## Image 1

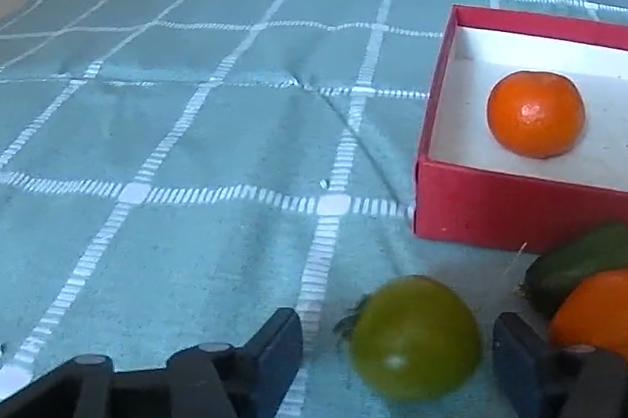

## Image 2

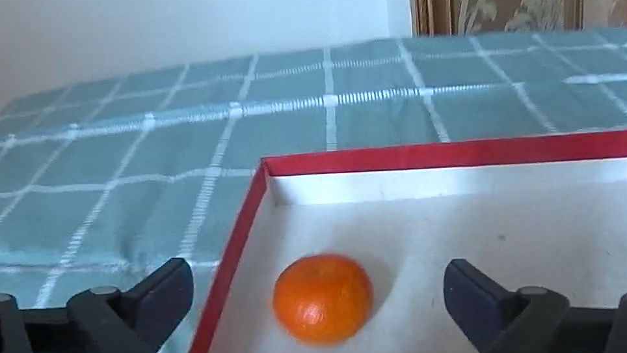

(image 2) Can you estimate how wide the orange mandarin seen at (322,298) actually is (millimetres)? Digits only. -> 45
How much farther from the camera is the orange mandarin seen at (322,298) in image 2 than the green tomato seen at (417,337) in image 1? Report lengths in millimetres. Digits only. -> 57
